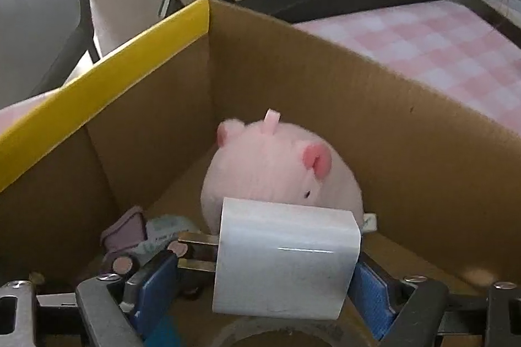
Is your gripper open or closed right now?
It is partly open, with its fingers apart on either side of a white charger.
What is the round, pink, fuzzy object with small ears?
A plush pig toy
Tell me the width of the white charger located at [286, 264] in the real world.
43 mm
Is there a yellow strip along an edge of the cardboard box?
Yes, a yellow strip runs along the top edge of its left side.
